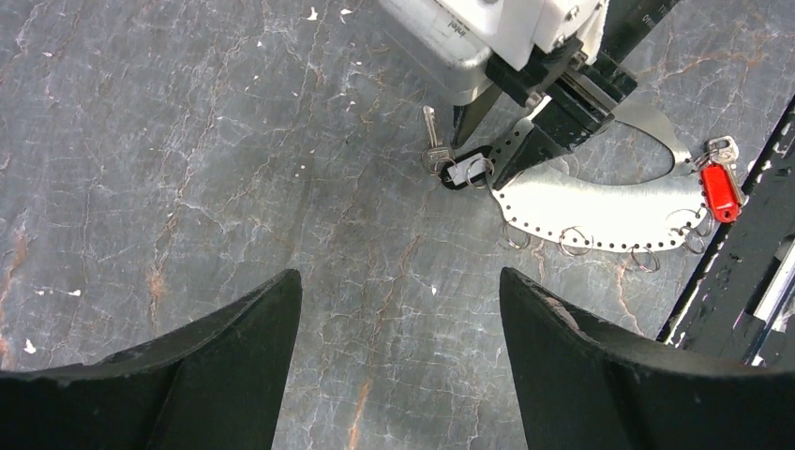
Suppose an object were set at the exact midpoint of the silver key at (437,154) and the tiny red key at (719,187). Would it show up left of the silver key at (437,154) in the image?
A) no
B) yes

A

After a quarter turn to the left, which edge would the tiny red key at (719,187) be closer to, the bottom or top?
A) bottom
B) top

B

